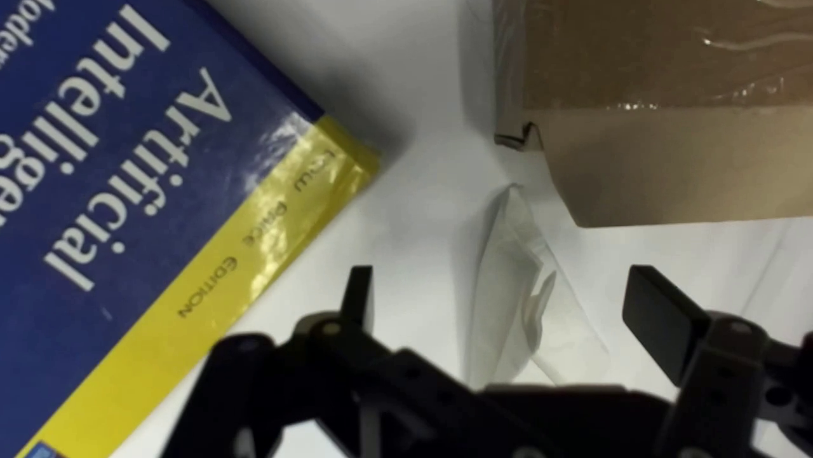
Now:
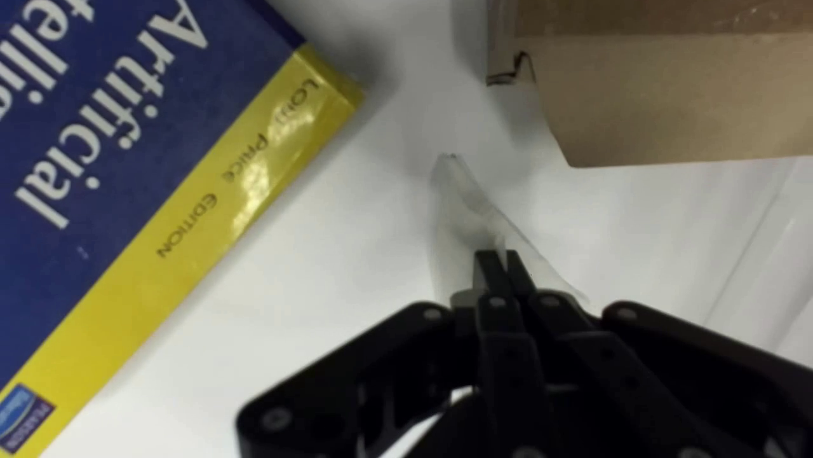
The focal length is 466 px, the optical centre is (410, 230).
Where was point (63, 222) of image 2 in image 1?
[89, 285]
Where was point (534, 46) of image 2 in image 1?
[542, 117]
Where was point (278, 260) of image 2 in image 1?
[291, 310]
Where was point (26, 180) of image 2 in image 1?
[55, 246]
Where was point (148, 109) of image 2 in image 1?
[174, 178]
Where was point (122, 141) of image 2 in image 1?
[147, 208]
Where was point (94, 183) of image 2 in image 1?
[119, 248]
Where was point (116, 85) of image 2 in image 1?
[144, 156]
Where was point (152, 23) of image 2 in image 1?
[180, 99]
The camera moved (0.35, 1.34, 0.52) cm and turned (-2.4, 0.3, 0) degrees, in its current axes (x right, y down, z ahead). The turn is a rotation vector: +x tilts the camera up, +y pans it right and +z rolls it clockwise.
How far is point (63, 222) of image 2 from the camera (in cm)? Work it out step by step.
In image 1: (89, 285)
Lens distortion: small
Corrected for the turn = (89, 285) rotated by (2.4, -0.3, 0) degrees = (87, 265)
Disparity in y = 265 - 222 = 43 px
Pixels from centre = 265 - 230 = 35 px
Depth = (focal length · move down - pixels from centre · move ahead) / disparity = (466 · 1.34 - 35 · 0.52) / 43 = (624.44 - 18.2) / 43 = 606.24 / 43 = 14.1 cm
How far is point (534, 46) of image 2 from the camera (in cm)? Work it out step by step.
In image 1: (542, 117)
Lens distortion: small
Corrected for the turn = (542, 117) rotated by (2.4, -0.3, 0) degrees = (541, 96)
Disparity in y = 96 - 46 = 50 px
Pixels from centre = 96 - 230 = -134 px
Depth = (focal length · move down - pixels from centre · move ahead) / disparity = (466 · 1.34 - (-134) · 0.52) / 50 = (624.44 - (-69.68)) / 50 = 694.12 / 50 = 13.9 cm
